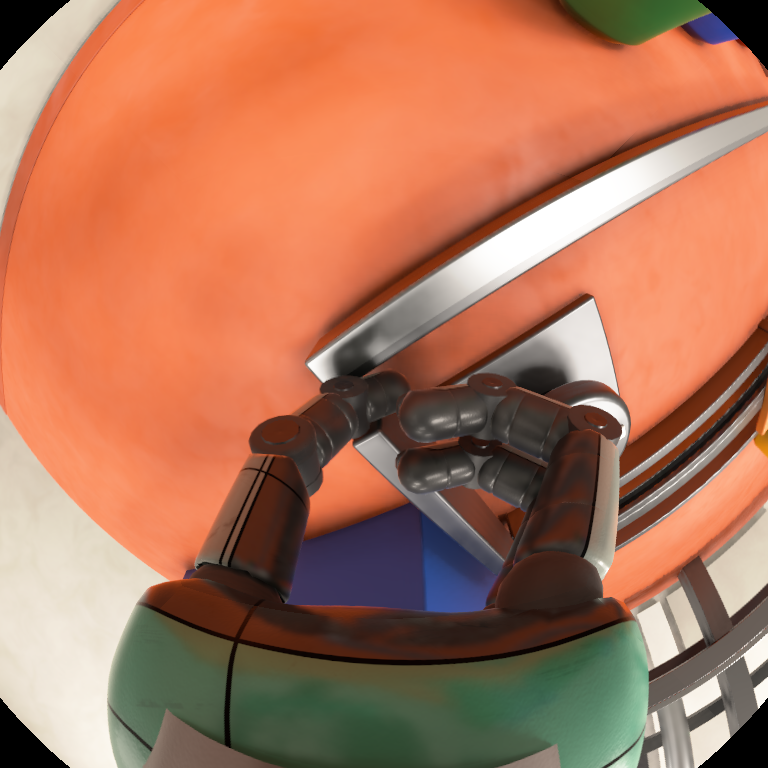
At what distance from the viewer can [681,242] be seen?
0.331ft

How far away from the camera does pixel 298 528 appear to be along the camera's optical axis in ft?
0.206

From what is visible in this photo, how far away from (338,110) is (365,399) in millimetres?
127

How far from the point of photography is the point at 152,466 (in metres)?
0.203

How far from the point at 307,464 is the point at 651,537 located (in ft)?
1.549

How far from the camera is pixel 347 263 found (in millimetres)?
126

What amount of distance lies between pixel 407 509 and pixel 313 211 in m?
0.187

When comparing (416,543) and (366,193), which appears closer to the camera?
(366,193)

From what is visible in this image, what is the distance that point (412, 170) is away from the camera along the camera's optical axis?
0.343 feet

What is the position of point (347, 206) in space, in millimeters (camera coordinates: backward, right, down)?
(-113, -16, -77)

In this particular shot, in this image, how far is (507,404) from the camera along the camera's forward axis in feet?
0.264

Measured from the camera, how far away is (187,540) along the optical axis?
264 millimetres

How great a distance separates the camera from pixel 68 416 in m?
0.186

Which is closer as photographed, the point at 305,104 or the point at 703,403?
the point at 305,104

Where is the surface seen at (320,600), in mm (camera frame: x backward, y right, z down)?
(-166, -44, 150)

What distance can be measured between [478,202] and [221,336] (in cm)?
14.4

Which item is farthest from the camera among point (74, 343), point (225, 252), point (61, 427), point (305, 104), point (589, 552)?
point (61, 427)

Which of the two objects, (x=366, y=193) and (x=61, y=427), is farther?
(x=61, y=427)

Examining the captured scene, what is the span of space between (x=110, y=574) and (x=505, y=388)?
3914 millimetres

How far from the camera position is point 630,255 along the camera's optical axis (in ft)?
0.366

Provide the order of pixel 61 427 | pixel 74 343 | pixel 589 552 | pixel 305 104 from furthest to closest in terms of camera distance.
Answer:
pixel 61 427 > pixel 74 343 > pixel 305 104 > pixel 589 552

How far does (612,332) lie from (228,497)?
191 mm

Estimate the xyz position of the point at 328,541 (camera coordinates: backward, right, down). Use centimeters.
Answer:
(-21.4, -4.4, 12.6)
